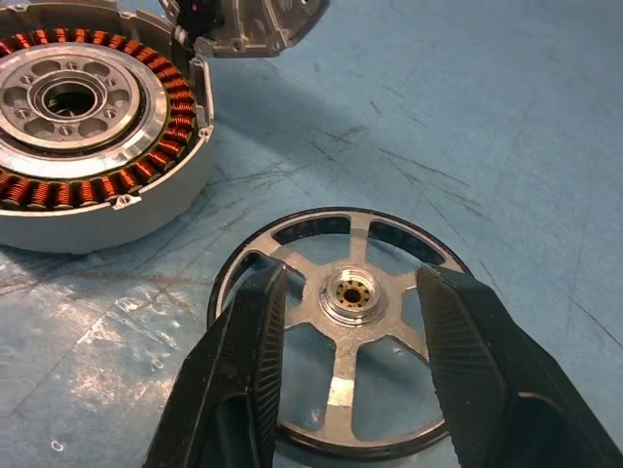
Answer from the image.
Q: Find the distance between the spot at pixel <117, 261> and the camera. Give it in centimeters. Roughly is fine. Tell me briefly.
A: Around 13 centimeters.
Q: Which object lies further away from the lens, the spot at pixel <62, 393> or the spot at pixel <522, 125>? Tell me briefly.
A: the spot at pixel <522, 125>
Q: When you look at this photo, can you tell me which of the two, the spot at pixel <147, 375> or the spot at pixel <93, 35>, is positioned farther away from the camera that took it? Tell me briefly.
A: That would be the spot at pixel <93, 35>.
